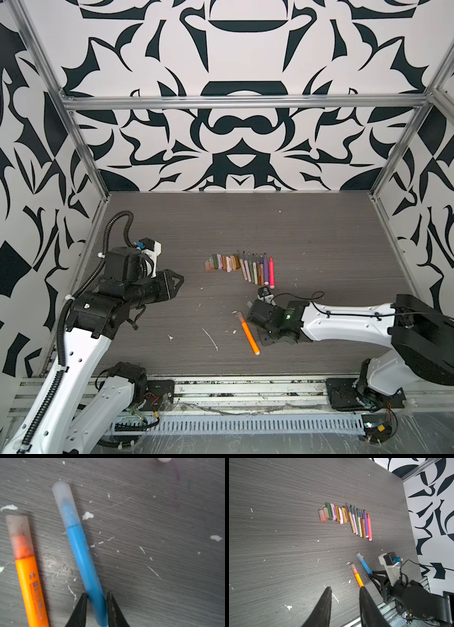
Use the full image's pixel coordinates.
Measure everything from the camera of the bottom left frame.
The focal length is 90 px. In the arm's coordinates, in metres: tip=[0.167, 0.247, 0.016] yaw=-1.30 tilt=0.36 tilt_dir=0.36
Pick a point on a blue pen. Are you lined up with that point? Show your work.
Blue pen: pixel (84, 560)
Going straight down, the gripper lands at: (97, 597)
Gap right in the image ≈ -0.011 m
Gap up in the image ≈ 0.037 m
Image right, in the arm's axes = (cos(yaw), sin(yaw)) = (cos(-1.30), sin(-1.30)) = (0.267, -0.964)
Image up, in the arm's axes = (-sin(yaw), cos(yaw)) = (0.964, 0.267)
Move = gap right × image right + gap up × image up = -0.011 × (0.267, -0.964) + 0.037 × (0.964, 0.267) = (0.033, 0.020) m
Goal = tip + move = (0.167, 0.247) + (0.033, 0.020) = (0.200, 0.267) m
Distance to move = √(0.033² + 0.020²) = 0.039 m
Lined up (within 0.02 m)? 0.039 ≥ 0.02, so no
